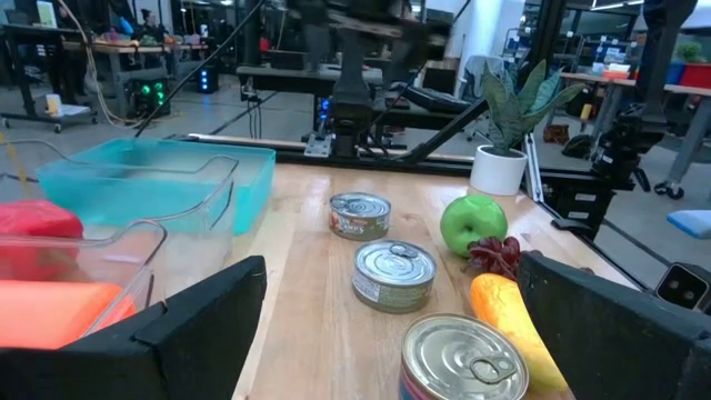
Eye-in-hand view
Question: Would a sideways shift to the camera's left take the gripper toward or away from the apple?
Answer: Away from

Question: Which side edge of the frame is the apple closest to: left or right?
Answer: Right

